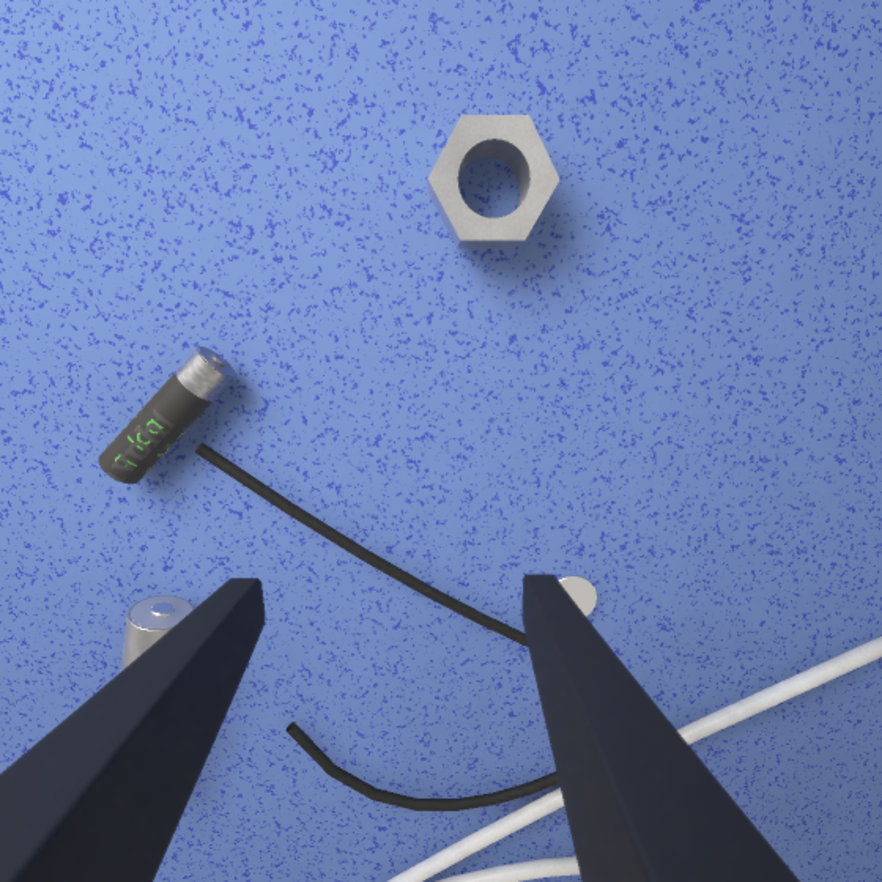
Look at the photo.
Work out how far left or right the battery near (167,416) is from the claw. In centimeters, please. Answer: Left 7.4 cm.
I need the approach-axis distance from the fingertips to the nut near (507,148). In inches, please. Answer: Roughly 2.5 in.
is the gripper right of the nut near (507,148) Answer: No.
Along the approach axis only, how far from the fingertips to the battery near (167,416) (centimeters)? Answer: Roughly 5.6 cm.
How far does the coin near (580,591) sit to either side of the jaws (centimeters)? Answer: Right 6.3 cm.
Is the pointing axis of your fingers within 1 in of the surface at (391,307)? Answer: No.
